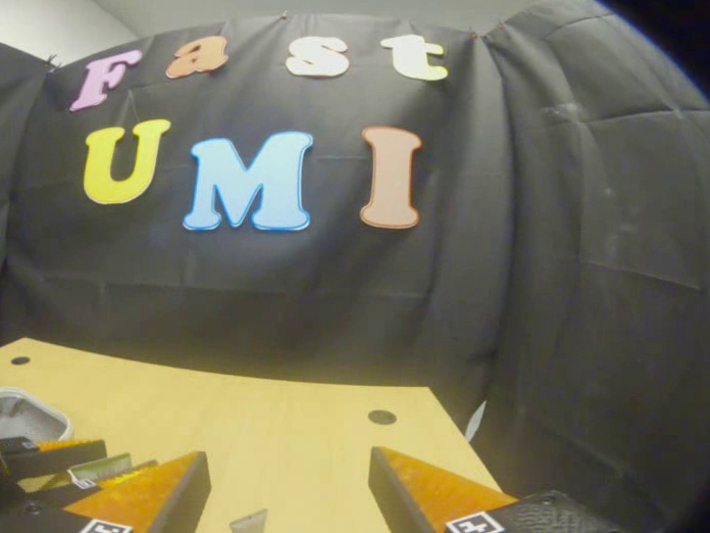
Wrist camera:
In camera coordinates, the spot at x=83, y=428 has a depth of 316 millimeters.
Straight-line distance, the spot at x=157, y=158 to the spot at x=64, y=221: 388 millimeters.
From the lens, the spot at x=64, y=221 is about 700 millimeters away.
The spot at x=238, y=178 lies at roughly 760 millimeters from the camera.
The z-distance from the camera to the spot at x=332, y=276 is 783 millimeters.
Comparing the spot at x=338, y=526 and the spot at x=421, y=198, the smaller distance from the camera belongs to the spot at x=338, y=526.
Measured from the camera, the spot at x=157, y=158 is 744 millimeters away.
